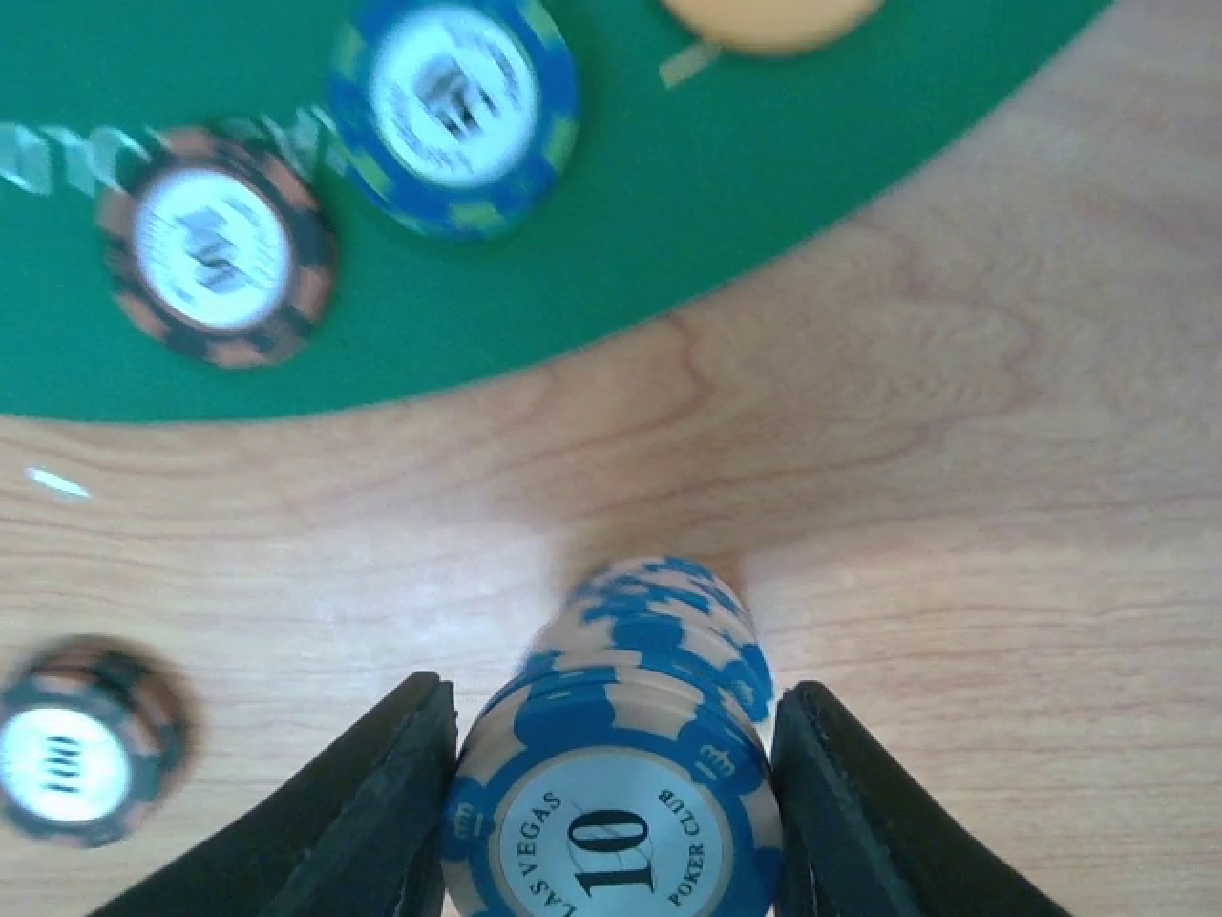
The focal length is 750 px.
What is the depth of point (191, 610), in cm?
15.5
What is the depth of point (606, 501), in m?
0.146
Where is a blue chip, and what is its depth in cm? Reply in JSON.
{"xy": [451, 94], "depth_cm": 12.1}
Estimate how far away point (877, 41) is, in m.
0.125
